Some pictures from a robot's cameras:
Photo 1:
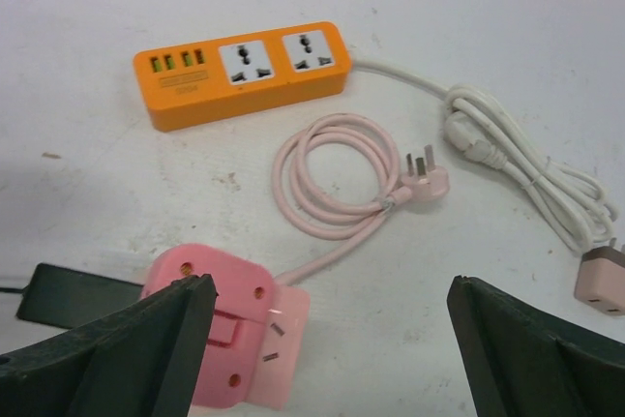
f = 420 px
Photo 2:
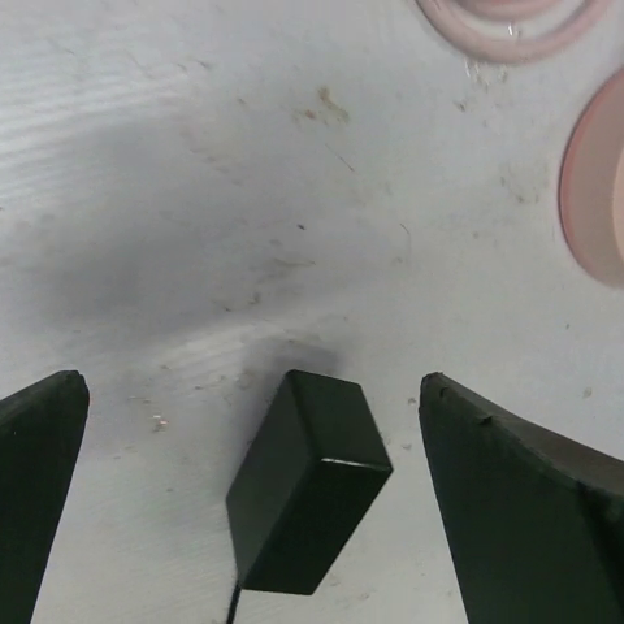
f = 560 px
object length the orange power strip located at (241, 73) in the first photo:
15.5 cm.
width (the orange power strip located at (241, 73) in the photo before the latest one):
5.5 cm.
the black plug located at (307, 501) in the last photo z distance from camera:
18.1 cm.
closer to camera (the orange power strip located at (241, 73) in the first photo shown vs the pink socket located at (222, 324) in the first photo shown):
The pink socket.
